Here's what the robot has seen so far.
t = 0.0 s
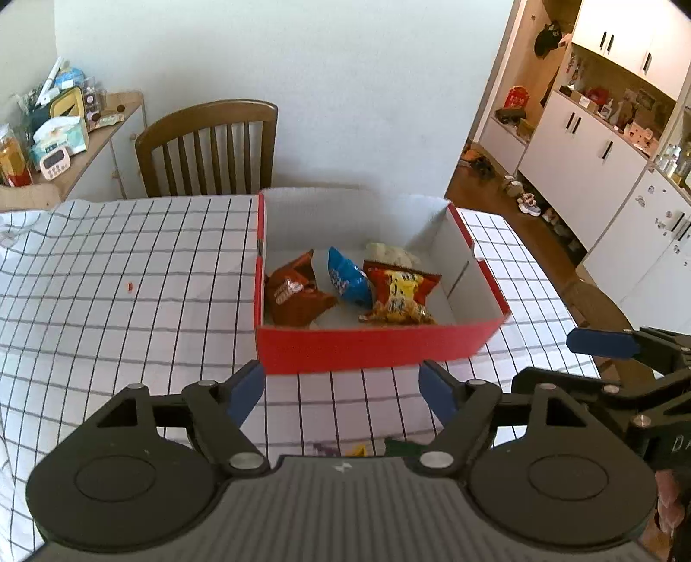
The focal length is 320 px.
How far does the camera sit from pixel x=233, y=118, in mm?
839 mm.

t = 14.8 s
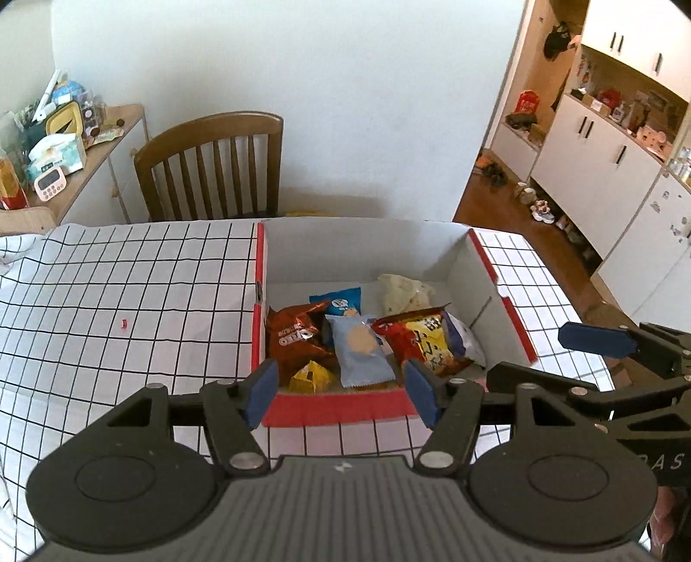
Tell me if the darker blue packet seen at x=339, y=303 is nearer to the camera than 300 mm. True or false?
False.

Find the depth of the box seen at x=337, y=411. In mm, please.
284 mm.

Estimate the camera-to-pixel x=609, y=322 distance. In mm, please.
492 mm.

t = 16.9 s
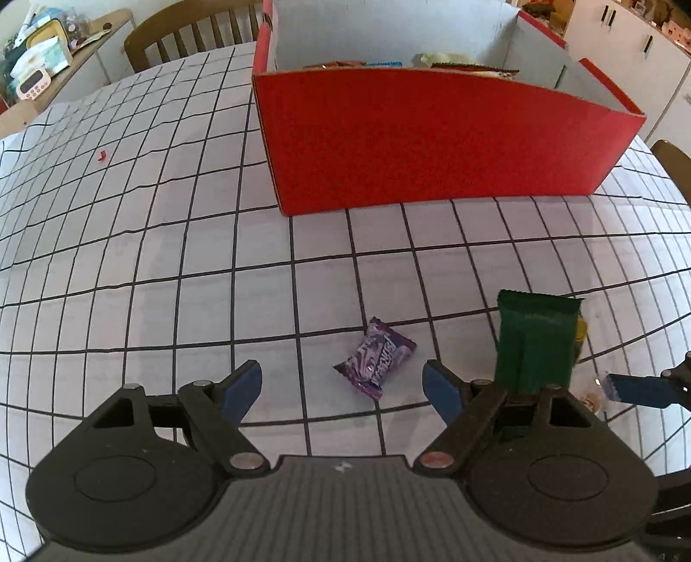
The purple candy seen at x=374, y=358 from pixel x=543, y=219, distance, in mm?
177 mm.

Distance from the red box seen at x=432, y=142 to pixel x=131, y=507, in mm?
194 mm.

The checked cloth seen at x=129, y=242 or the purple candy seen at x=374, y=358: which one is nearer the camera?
The purple candy.

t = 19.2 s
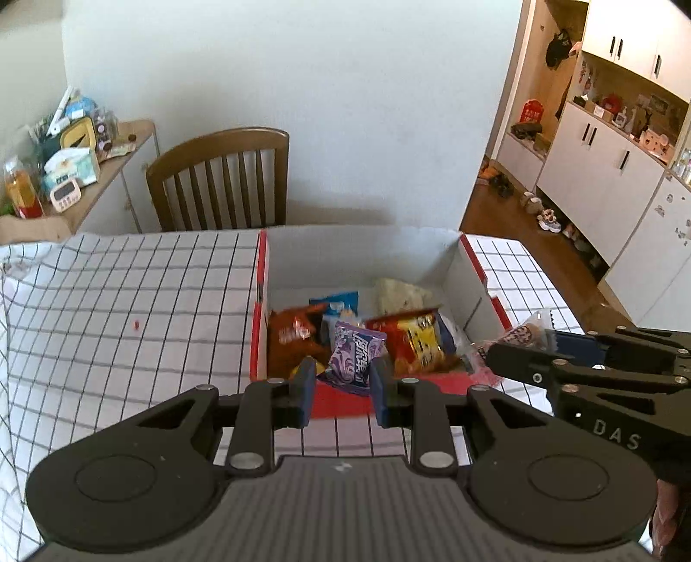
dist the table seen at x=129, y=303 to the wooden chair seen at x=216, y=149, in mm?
598 mm.

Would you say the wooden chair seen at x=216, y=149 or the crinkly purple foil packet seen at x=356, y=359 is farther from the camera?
The wooden chair.

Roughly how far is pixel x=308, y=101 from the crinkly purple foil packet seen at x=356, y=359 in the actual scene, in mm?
1053 mm.

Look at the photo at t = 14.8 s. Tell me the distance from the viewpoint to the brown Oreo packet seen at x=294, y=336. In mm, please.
336 mm.

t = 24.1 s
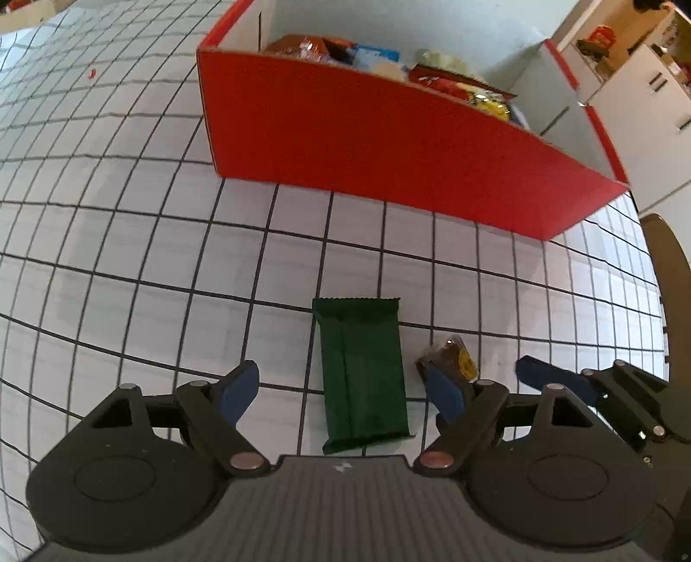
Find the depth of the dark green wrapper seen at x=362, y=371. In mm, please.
182 mm.

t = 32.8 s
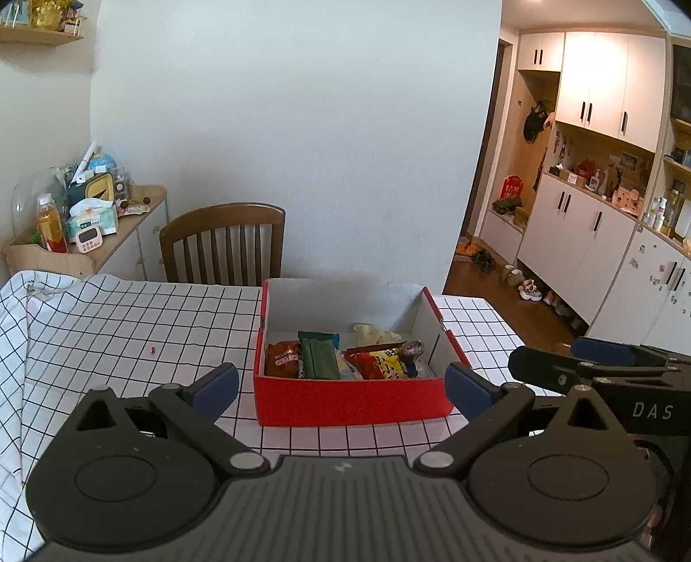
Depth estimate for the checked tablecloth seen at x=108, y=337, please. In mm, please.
480 mm.

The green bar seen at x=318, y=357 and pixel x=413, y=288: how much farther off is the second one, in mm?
127 mm.

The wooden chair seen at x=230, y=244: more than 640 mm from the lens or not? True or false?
True.

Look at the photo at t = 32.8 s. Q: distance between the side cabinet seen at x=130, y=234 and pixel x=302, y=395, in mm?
790 mm.

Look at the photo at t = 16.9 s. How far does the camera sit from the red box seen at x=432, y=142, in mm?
162 mm.

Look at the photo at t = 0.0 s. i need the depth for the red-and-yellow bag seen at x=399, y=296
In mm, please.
384 mm.

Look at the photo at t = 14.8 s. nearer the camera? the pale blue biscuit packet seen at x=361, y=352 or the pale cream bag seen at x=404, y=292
The pale blue biscuit packet.

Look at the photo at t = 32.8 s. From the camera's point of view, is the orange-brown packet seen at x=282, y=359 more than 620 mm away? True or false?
False.

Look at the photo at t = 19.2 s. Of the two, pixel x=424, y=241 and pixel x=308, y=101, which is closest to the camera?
Pixel x=424, y=241.

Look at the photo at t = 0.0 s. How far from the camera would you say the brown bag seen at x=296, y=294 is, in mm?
373 mm.

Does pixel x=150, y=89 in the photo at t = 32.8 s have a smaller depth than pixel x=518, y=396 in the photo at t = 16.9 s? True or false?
False.

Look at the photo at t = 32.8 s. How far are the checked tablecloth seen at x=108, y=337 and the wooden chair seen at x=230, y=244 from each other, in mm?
664 mm.

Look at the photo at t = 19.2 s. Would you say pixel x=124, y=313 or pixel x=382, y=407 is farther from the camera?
Pixel x=124, y=313.

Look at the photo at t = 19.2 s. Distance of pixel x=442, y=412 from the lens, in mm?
80 mm.

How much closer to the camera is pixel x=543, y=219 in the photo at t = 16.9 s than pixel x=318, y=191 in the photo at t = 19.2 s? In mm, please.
1022 mm.

